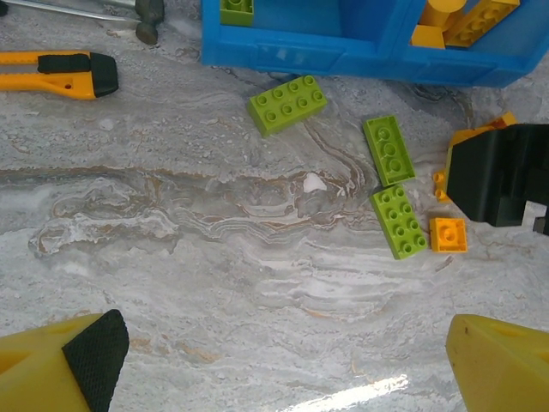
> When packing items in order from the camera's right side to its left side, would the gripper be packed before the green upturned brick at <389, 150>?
no
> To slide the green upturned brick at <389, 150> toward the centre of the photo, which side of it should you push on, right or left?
right
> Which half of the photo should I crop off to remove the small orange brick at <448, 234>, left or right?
right
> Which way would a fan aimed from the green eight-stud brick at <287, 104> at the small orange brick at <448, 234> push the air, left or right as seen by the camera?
right
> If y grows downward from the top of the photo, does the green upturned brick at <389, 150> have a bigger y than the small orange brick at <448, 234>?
no
